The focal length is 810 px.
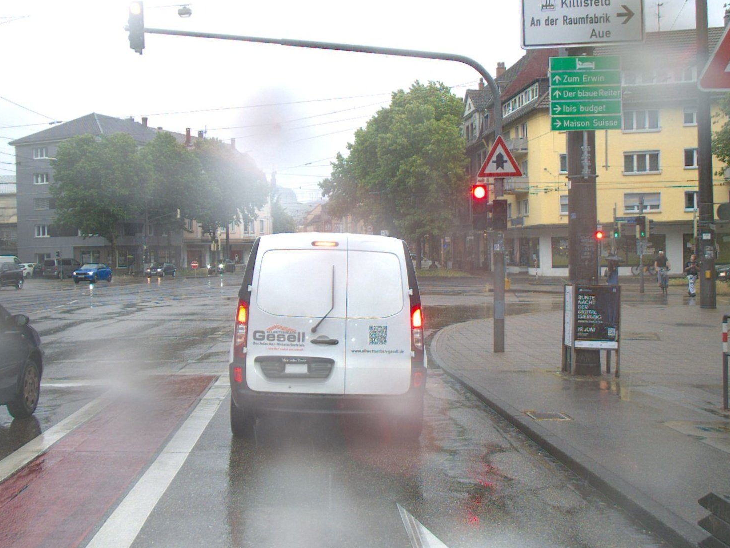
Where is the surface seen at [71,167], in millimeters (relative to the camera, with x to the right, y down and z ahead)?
(-28537, -9880, 77467)

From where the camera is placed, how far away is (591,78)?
11588 millimetres

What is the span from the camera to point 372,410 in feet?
22.2

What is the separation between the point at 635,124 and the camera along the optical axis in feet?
38.1

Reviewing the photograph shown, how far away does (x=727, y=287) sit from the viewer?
113 ft

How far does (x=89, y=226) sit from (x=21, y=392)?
74.9 meters

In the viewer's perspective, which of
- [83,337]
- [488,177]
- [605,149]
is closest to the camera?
[605,149]

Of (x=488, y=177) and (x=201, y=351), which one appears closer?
(x=201, y=351)

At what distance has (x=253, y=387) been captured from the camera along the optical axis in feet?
22.4

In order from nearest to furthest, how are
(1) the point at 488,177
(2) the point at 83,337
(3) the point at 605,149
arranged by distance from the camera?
(3) the point at 605,149, (1) the point at 488,177, (2) the point at 83,337

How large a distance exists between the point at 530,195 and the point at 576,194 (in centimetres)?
65

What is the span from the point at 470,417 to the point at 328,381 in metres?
2.17

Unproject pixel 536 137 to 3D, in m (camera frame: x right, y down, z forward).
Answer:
(2.51, -1.91, 11.90)

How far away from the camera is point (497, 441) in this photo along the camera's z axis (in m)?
6.77

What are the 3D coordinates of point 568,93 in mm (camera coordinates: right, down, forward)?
(2888, -2446, 11579)

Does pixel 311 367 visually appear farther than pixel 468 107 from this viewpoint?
No

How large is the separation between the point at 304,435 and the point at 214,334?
3.59 ft

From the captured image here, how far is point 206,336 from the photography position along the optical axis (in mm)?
6760

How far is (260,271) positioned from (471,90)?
20.3ft

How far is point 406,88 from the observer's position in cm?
1196

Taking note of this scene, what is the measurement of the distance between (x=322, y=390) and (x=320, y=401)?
91 mm

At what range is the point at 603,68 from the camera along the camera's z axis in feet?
37.7

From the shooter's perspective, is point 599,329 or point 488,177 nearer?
point 599,329
